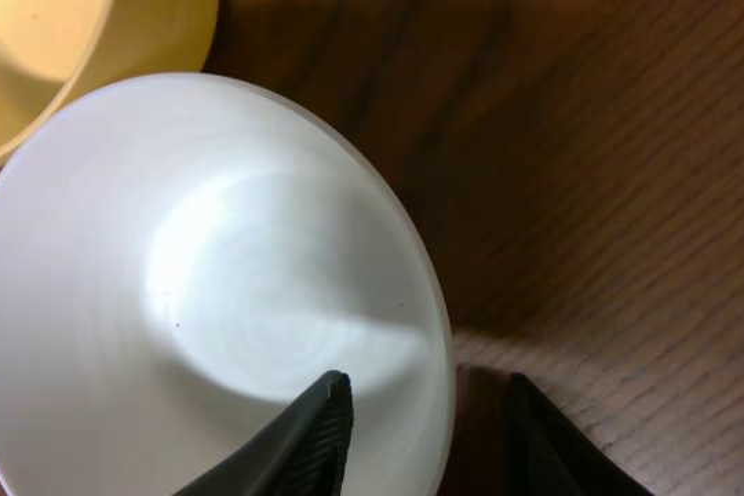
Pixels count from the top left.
In the photo, is the yellow bowl at (65, 46) further right or further left than the white bowl at (210, 267)?
[A] right
[B] left
Answer:
[B]
If the robot picked up the yellow bowl at (65, 46), which way would it have to carry it in the image to reach the white bowl at (210, 267), down or up?
[A] up
[B] down
Answer:
[B]
Assess: does a 3.9 cm forward motion of the gripper take the fingertips past the yellow bowl at (65, 46)?
[A] Yes
[B] No
Answer:
[B]
